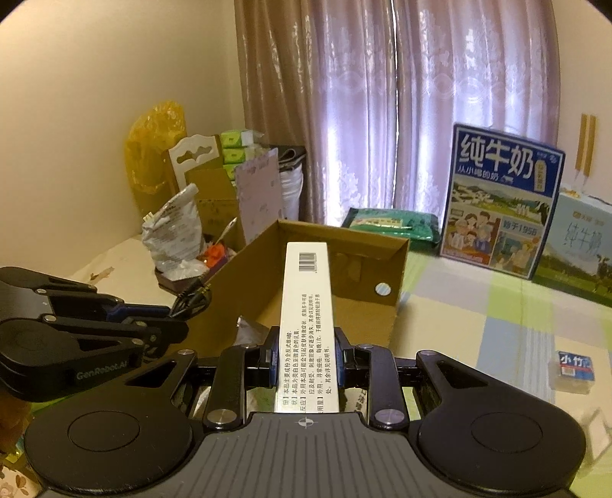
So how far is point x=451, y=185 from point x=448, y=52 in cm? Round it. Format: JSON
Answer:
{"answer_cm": 108}
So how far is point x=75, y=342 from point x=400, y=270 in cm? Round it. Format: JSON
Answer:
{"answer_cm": 40}
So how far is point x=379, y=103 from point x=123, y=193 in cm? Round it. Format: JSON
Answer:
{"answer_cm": 144}
